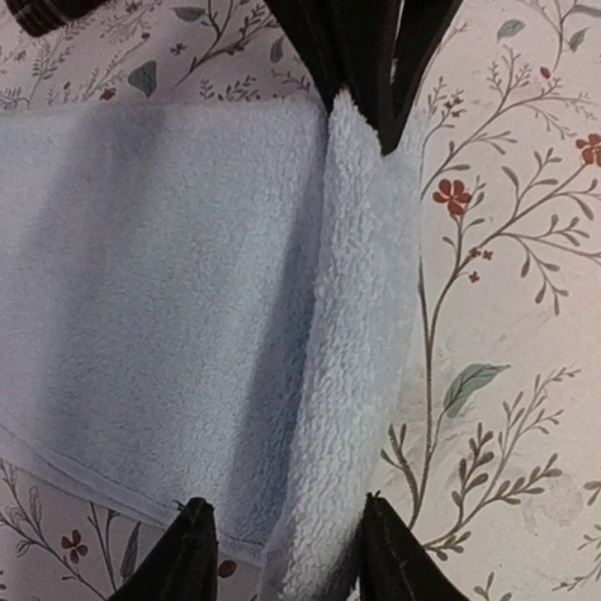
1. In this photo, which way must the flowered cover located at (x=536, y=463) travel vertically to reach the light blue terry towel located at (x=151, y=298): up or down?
up
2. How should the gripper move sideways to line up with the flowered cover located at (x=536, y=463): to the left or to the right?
right
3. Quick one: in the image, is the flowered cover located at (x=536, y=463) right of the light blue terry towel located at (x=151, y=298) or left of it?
right
